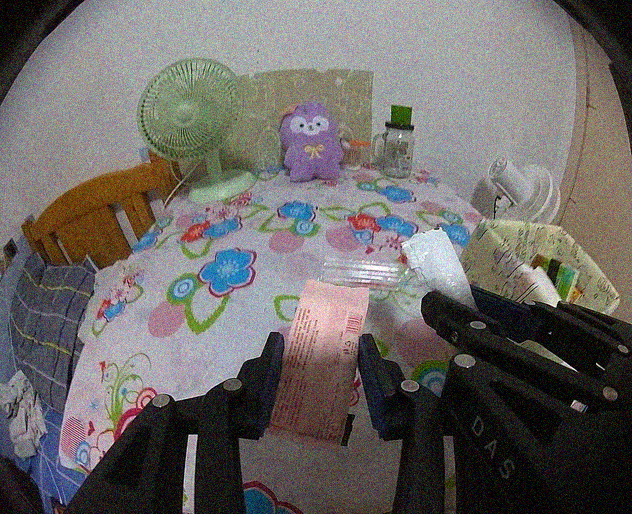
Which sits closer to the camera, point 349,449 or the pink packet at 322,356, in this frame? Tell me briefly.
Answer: The pink packet at 322,356 is nearer.
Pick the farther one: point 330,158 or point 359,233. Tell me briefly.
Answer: Point 330,158 is further away.
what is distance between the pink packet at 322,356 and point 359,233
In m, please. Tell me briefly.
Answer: ~0.274 meters
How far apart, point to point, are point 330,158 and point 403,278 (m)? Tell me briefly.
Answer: 0.358 meters or so.
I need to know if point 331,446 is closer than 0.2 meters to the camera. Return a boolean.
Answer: True
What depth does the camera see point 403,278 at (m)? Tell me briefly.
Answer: It's 0.288 meters away.
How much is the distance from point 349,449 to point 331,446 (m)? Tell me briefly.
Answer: It's about 0.080 meters.
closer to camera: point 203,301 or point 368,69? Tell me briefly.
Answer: Point 203,301 is nearer.
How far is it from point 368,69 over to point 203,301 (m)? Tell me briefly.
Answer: Roughly 0.666 meters in a straight line.
